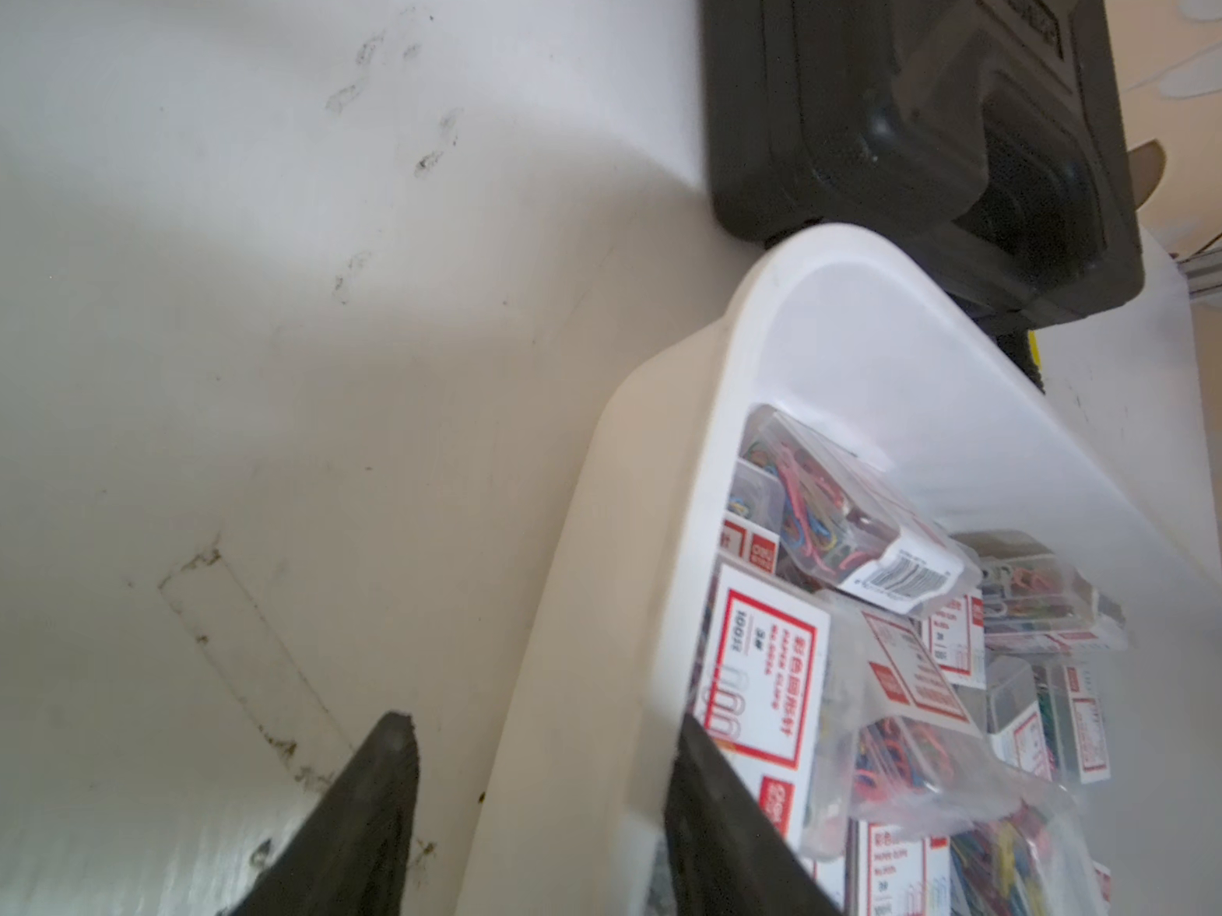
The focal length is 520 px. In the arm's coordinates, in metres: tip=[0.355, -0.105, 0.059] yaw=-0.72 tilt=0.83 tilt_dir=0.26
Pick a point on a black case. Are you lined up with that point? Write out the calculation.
Black case: at (913, 110)
Going straight down, the gripper lands at: (541, 742)
Offset right in the image ~ 0.108 m
Offset up in the image ~ 0.151 m
Image right, in the arm's axes = (cos(yaw), sin(yaw)) = (cos(-0.72), sin(-0.72)) = (0.752, -0.659)
Image up, in the arm's axes = (-sin(yaw), cos(yaw)) = (0.659, 0.752)
Move = offset right * image right + offset up * image up = 0.108 * (0.752, -0.659) + 0.151 * (0.659, 0.752) = (0.181, 0.042) m
Target = tip + move = (0.355, -0.105) + (0.181, 0.042) = (0.536, -0.063) m
Length of the move = sqrt(0.181**2 + 0.042**2) = 0.186 m
Lined up (within 0.02 m)? 0.186 >= 0.02, so no
